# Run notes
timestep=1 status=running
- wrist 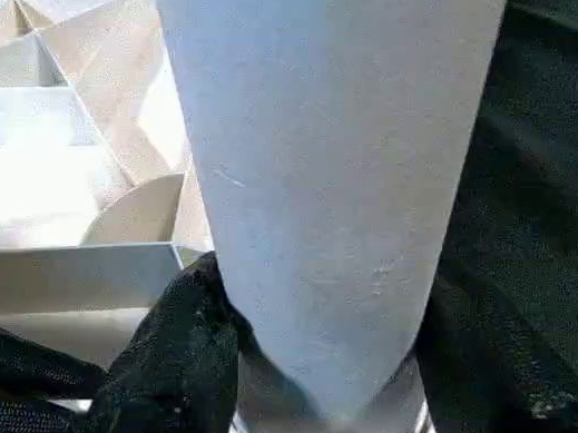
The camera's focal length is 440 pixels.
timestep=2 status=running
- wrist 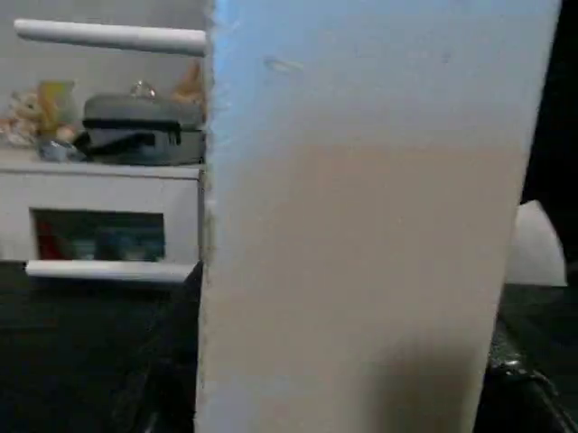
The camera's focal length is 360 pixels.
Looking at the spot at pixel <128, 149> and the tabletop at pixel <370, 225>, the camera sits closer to the tabletop at pixel <370, 225>.
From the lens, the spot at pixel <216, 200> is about 50 millimetres away.
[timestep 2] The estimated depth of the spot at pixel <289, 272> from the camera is 52 millimetres.
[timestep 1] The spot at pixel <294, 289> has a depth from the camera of 68 millimetres.
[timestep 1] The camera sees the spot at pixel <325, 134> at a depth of 51 millimetres.
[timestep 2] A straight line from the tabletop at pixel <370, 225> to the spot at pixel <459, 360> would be 27 millimetres long.
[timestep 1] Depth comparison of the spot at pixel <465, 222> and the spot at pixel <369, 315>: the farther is the spot at pixel <465, 222>.
